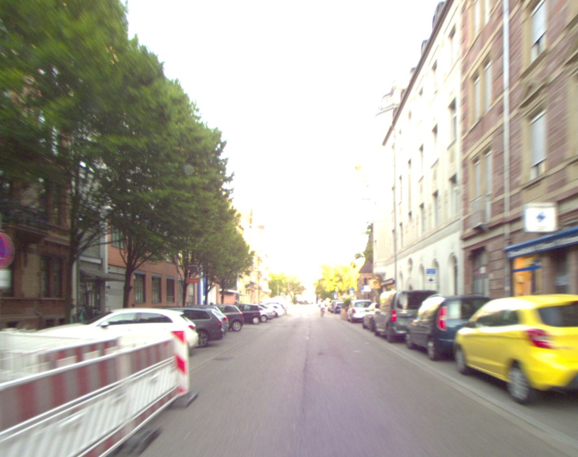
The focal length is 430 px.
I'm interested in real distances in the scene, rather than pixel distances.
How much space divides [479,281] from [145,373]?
1535 centimetres

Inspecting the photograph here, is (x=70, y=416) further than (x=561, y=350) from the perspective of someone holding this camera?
No

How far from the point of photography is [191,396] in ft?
24.2

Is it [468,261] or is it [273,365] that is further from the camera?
[468,261]

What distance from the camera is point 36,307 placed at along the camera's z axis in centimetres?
2061

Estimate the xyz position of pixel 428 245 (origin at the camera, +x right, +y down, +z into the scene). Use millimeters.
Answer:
(8161, 1065, 24753)

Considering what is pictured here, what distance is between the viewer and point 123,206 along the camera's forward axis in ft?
47.9

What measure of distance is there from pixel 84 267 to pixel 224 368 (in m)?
18.3

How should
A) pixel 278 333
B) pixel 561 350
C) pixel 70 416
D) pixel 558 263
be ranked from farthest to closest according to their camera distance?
pixel 278 333
pixel 558 263
pixel 561 350
pixel 70 416

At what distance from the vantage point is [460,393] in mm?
6960

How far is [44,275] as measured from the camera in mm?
23903

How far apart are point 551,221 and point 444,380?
626 cm

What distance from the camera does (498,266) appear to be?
1481 cm

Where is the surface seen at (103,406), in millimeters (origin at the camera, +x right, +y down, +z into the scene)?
(-1836, 1751, 4072)

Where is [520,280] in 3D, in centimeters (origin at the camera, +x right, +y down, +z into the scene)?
(788, 177, 1411)

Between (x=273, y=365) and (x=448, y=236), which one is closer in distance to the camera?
(x=273, y=365)

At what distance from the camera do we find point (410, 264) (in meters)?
29.8

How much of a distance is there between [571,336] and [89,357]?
648 centimetres

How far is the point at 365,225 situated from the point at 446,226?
36.1 m

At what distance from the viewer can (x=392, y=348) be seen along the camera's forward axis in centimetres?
1387

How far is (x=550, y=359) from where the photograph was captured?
5266mm

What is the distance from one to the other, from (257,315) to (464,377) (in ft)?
82.9

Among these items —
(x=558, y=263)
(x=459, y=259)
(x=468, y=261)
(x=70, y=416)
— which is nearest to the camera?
(x=70, y=416)
